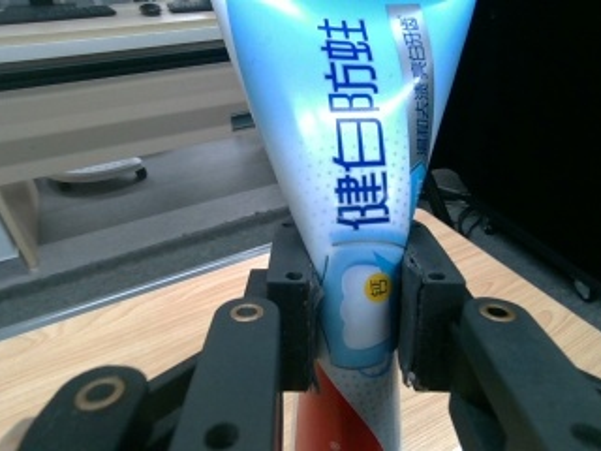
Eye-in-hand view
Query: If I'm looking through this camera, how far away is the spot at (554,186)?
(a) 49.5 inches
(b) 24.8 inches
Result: a
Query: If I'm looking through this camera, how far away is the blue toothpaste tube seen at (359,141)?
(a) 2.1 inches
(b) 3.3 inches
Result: b
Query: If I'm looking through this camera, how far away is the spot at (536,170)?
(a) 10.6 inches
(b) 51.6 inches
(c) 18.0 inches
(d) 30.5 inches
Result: b
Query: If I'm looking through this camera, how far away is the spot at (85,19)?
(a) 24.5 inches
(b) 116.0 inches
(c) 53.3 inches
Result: c
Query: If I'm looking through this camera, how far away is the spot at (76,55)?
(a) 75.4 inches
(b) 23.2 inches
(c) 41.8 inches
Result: c
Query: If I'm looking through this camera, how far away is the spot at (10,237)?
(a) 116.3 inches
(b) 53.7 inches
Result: b
